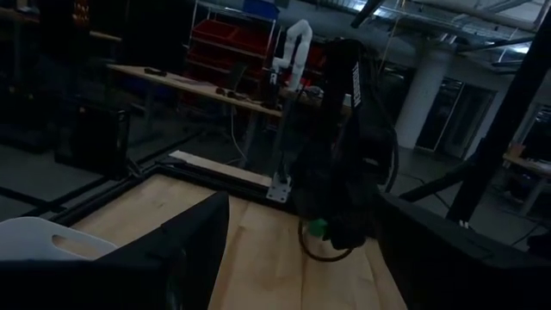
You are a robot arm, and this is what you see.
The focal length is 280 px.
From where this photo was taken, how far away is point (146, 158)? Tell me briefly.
The z-distance from the camera to point (146, 158) is 2.75 metres.
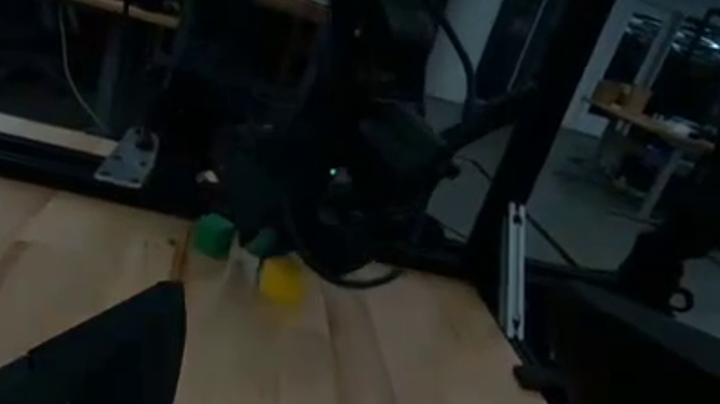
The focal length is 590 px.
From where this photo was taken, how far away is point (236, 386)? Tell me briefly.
The z-distance from the camera to point (236, 386) is 0.41 metres.
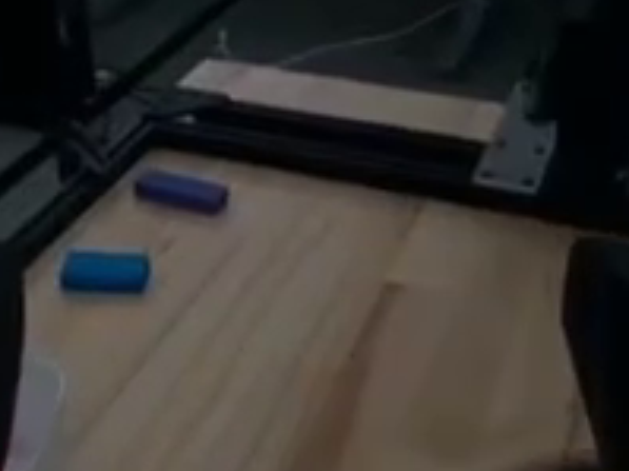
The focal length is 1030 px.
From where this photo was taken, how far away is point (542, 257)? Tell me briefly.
The z-distance from the camera to point (542, 257) is 0.77 metres.
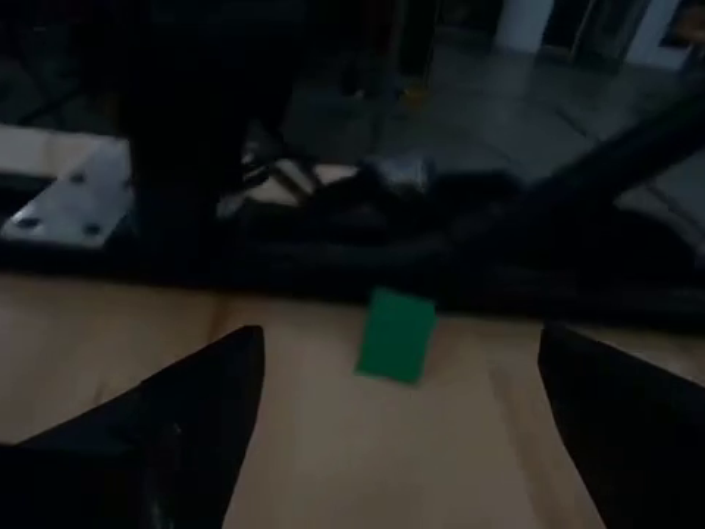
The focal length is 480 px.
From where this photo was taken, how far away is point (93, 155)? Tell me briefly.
The z-distance from the camera to point (93, 155) is 0.32 metres.
